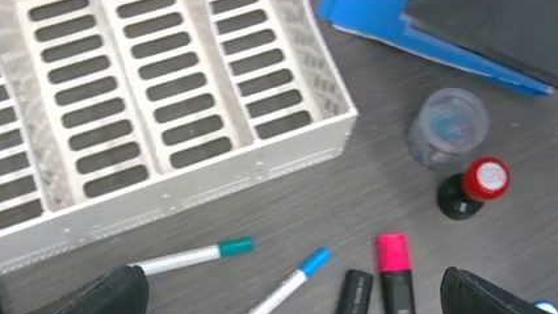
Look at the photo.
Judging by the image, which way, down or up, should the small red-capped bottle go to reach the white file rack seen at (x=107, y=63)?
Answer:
up
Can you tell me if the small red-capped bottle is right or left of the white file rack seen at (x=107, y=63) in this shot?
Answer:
right
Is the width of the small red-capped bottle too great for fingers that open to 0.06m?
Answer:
no
